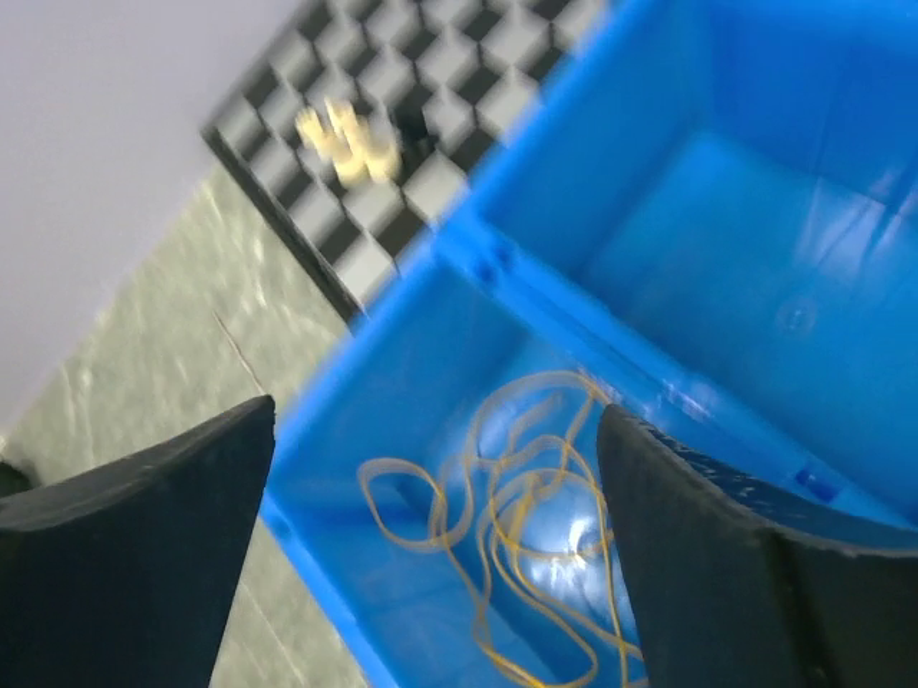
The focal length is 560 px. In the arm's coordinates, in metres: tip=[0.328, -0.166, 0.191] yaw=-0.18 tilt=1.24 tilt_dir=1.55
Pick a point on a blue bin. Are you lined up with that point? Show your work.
Blue bin: at (690, 237)
Going straight down, the gripper lands at: (587, 475)
Gap right in the picture: about 0.066 m
Gap up in the picture: about 0.125 m
Picture right, in the arm's axes = (cos(yaw), sin(yaw)) = (cos(-0.18), sin(-0.18)) = (0.984, -0.179)
Picture up, in the arm's axes = (-sin(yaw), cos(yaw)) = (0.179, 0.984)
Move = gap right * picture right + gap up * picture up = 0.066 * (0.984, -0.179) + 0.125 * (0.179, 0.984) = (0.087, 0.111) m
New position = tip + move = (0.328, -0.166) + (0.087, 0.111) = (0.415, -0.055) m
Length of the move = sqrt(0.087^2 + 0.111^2) = 0.141 m
Lined up (within 0.02 m)? 0.141 >= 0.02, so no
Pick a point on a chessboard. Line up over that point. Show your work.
Chessboard: at (466, 65)
Going straight down, the gripper lands at: (587, 475)
Gap right in the picture: about -0.058 m
Gap up in the picture: about 0.274 m
Picture right, in the arm's axes = (cos(yaw), sin(yaw)) = (cos(-0.18), sin(-0.18)) = (0.984, -0.179)
Picture up, in the arm's axes = (-sin(yaw), cos(yaw)) = (0.179, 0.984)
Move = gap right * picture right + gap up * picture up = -0.058 * (0.984, -0.179) + 0.274 * (0.179, 0.984) = (-0.008, 0.280) m
New position = tip + move = (0.328, -0.166) + (-0.008, 0.280) = (0.320, 0.114) m
Length of the move = sqrt((-0.008)^2 + 0.280^2) = 0.280 m
Already lined up (within 0.02 m)? 0.280 >= 0.02, so no
